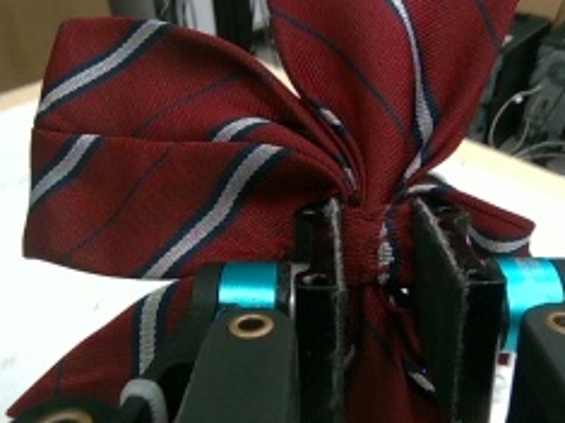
Q: Could you estimate how far the point at (546, 296) is from the camera, in mm? Answer in JSON.
A: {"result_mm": 78}
Q: Depth to the point at (246, 130), please. Measure in mm. Answer in JSON.
A: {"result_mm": 117}
Q: distance from camera to the knot at (378, 246), in mm? Answer in JSON.
A: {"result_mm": 109}
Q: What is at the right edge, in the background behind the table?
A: There are dark objects with pale cables there.
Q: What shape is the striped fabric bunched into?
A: A bow shape
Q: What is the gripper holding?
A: It is holding a dark red striped necktie, pinched at the middle.
Q: I'm trying to figure out how much farther back the point at (424, 402) is than the point at (251, 400). Any idea, in mm? Answer in JSON.
A: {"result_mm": 42}
